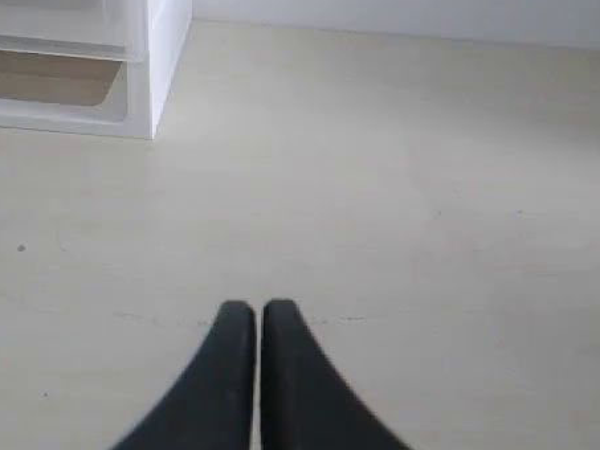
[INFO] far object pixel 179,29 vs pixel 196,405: pixel 179,29
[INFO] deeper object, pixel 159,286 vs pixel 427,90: pixel 427,90
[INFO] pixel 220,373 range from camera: 90 mm
